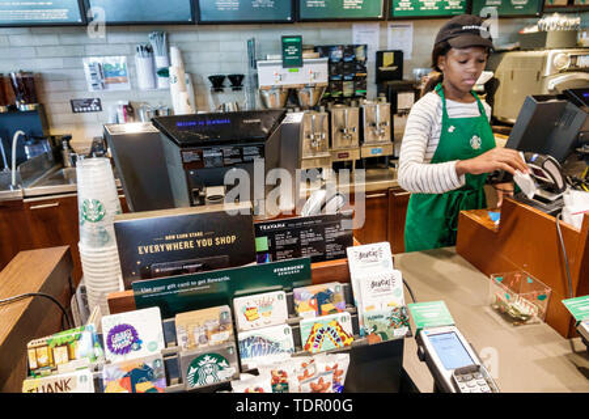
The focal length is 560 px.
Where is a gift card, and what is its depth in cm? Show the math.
Pixel: (62, 382)
Edges: (22, 386), (93, 380)
Size in the image = sqrt((93 - 22)^2 + (386 - 380)^2) = 71 px
Actual size ≈ 8.4 cm
Depth = focal length * actual size / size in the image = 560 * 8.4 / 71 = 66.3 cm
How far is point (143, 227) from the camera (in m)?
0.755
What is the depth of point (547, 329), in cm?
100.5
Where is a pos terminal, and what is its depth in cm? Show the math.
Pixel: (453, 362)
Edges: (420, 330), (498, 392)
Size in the image = sqrt((498 - 420)^2 + (392 - 330)^2) = 100 px
Actual size ≈ 13.3 cm
Depth = focal length * actual size / size in the image = 560 * 13.3 / 100 = 74.5 cm
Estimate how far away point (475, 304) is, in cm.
109.6
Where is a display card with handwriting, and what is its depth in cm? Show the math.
Pixel: (132, 334)
Edges: (105, 342), (161, 326)
Size in the image = sqrt((161 - 105)^2 + (342 - 326)^2) = 58 px
Actual size ≈ 7.3 cm
Depth = focal length * actual size / size in the image = 560 * 7.3 / 58 = 70.5 cm
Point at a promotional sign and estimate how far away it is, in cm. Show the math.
Pixel: (217, 286)
Edges: (135, 300), (310, 270)
Size in the image = sqrt((310 - 135)^2 + (300 - 270)^2) = 178 px
Actual size ≈ 24.0 cm
Depth = focal length * actual size / size in the image = 560 * 24.0 / 178 = 75.5 cm
